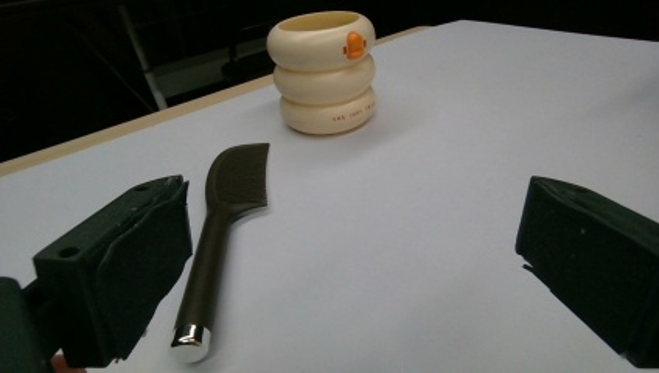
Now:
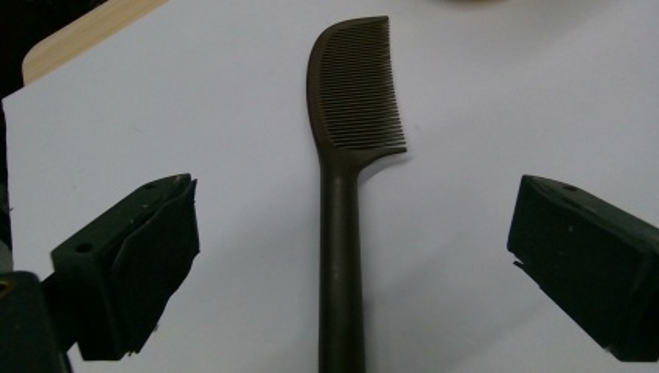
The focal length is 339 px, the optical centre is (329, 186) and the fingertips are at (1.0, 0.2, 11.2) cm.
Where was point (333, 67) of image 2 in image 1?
[229, 164]
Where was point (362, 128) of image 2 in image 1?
[242, 192]
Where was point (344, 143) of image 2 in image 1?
[227, 199]
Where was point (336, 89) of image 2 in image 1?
[228, 174]
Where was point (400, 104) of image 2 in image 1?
[267, 185]
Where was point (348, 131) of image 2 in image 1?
[232, 193]
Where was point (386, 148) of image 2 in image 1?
[256, 203]
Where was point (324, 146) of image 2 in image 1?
[212, 203]
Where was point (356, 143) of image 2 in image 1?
[236, 199]
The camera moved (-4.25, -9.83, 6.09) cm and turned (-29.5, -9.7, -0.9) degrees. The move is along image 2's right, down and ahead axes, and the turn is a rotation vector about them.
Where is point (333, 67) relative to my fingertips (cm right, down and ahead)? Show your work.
In image 1: (229, 164)
Lens distortion: small
Without the rotation = (229, 164) rotated by (29.5, 9.7, 0.9) degrees = (279, -33)
Disparity in y = -33 - 67 = -100 px
Pixels from centre = -33 - 186 = -219 px
Depth = (focal length × move down - pixels from centre × move ahead) / disparity = (339 × (-9.83) - (-219) × 6.09) / (-100) = (-3332.37 - (-1333.71)) / (-100) = -1998.66 / (-100) = 20.0 cm
Right of the camera = (x - centre x) × depth / focal length = (333 - 329) × 20.0 / 339 = 0.2 cm
Down from the camera = (y - centre y) × depth / focal length = (67 - 186) × 20.0 / 339 = -7.0 cm
From the fingertips = (right, down, depth) - fingertips = (0.2, -7.0, 20.0) - (1.0, 0.2, 11.2) = (-0.8, -7.2, 8.8) cm
Between the fingers? no
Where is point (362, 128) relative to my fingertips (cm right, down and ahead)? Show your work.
In image 1: (242, 192)
Lens distortion: small
Without the rotation = (242, 192) rotated by (29.5, 9.7, 0.9) degrees = (296, 3)
Disparity in y = 3 - 128 = -125 px
Pixels from centre = 3 - 186 = -183 px
Depth = (focal length × move down - pixels from centre × move ahead) / disparity = (339 × (-9.83) - (-183) × 6.09) / (-125) = (-3332.37 - (-1114.47)) / (-125) = -2217.9 / (-125) = 17.7 cm
Right of the camera = (x - centre x) × depth / focal length = (362 - 329) × 17.7 / 339 = 1.7 cm
Down from the camera = (y - centre y) × depth / focal length = (128 - 186) × 17.7 / 339 = -3.0 cm
From the fingertips = (right, down, depth) - fingertips = (1.7, -3.0, 17.7) - (1.0, 0.2, 11.2) = (0.7, -3.2, 6.5) cm
Between the fingers? no
